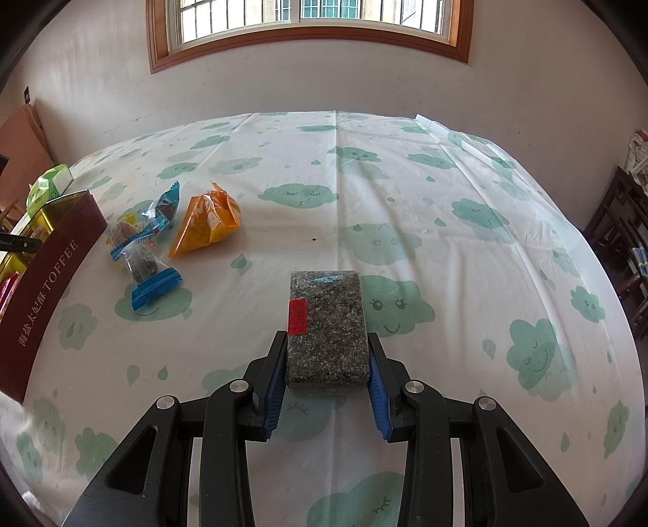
If the dark speckled bar were picked up and set down at the orange packet, it would have traveled across the image to the left.
Sliding the orange packet over to the dark speckled bar would move it in the image in this vertical direction: down.
the dark speckled bar is the destination; in depth from the camera, the orange packet goes closer
